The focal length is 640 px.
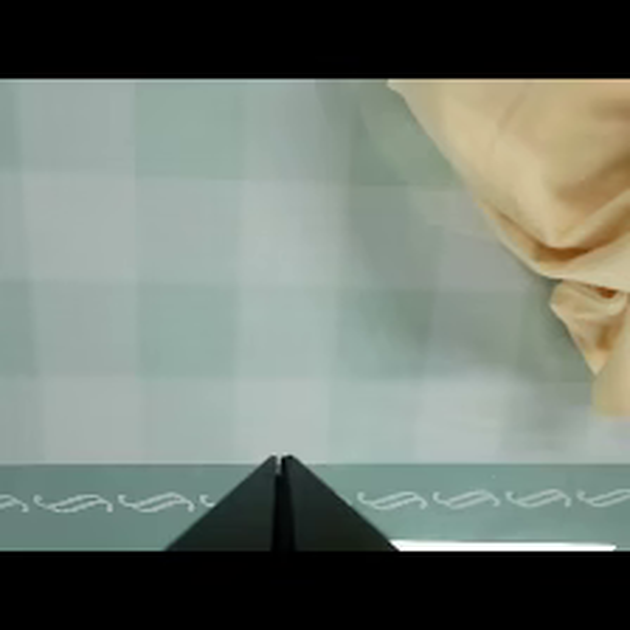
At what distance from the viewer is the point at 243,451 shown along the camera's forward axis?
0.291 m

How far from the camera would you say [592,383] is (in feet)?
0.982

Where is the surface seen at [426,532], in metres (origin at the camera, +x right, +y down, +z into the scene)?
(0.074, 0.089, 0.315)

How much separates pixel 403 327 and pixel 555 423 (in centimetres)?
9.0

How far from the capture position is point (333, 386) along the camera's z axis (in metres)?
0.285

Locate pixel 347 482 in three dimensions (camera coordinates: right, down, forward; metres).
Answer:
(0.034, 0.062, 0.301)

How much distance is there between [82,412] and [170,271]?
0.073 metres

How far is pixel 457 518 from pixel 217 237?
17.8cm

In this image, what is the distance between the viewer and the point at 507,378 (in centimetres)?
29.2

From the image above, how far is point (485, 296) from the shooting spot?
0.280m

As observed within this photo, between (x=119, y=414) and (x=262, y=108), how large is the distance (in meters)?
0.140

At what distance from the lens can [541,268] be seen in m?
0.264

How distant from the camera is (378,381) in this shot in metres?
0.286

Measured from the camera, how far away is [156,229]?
0.257 metres

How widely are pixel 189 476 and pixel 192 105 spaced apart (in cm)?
15.8

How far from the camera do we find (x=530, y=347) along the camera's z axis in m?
0.288

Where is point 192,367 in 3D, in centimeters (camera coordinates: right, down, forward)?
(-3.5, 0.7, 27.6)

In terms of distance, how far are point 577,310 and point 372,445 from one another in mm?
106
